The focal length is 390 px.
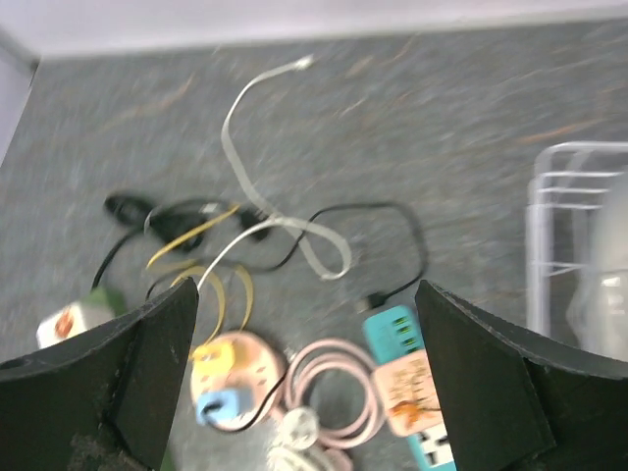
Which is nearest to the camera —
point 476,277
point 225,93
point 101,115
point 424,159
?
point 476,277

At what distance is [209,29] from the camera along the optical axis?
60.7cm

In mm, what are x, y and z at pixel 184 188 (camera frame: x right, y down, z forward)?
(-180, -67, 542)

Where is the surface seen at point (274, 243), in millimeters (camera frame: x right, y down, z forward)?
(-48, 9, 482)

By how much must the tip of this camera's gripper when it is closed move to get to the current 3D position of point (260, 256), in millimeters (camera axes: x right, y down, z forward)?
(-63, 4, 332)

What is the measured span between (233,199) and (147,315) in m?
0.420

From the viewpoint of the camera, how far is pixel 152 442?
10.6 cm

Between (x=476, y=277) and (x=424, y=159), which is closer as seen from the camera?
(x=476, y=277)

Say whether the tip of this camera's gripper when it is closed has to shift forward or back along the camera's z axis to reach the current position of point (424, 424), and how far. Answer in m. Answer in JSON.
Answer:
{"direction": "forward", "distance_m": 0.152}

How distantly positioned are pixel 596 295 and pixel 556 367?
1.095 ft

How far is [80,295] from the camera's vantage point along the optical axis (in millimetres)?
534

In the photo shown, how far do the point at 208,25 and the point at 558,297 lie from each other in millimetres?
609

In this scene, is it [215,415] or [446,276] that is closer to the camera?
[215,415]

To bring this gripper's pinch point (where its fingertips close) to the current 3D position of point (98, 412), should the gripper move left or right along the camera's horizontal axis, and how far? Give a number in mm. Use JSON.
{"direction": "left", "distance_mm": 43}

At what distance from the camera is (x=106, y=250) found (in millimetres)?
546

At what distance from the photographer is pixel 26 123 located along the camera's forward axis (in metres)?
0.675

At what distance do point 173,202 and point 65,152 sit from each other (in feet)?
0.811

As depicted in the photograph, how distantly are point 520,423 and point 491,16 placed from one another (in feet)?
1.873

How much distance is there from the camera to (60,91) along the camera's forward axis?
676 mm

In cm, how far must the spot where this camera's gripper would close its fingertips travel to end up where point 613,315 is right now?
28.8

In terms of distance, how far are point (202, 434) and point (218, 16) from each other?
580 mm

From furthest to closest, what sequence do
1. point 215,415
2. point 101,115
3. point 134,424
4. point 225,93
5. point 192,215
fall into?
1. point 101,115
2. point 225,93
3. point 192,215
4. point 215,415
5. point 134,424

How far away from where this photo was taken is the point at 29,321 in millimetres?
544

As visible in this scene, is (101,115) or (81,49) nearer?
(101,115)

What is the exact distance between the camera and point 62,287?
0.548m

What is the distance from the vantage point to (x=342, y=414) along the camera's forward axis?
1.320 feet

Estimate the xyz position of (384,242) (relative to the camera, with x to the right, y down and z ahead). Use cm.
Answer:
(8.4, 0.7, 44.7)
